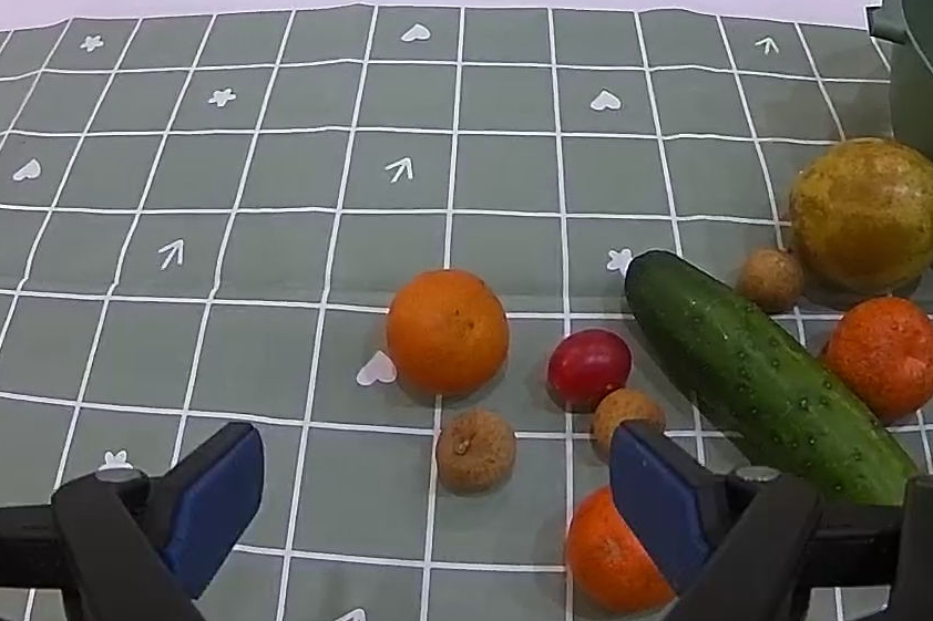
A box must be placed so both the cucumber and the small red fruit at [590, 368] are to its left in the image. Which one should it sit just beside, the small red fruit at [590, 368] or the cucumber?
the cucumber
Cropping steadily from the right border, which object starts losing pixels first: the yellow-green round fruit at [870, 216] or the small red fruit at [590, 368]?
the yellow-green round fruit
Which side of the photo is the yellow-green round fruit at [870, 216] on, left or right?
right
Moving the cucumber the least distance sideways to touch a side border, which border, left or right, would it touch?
right
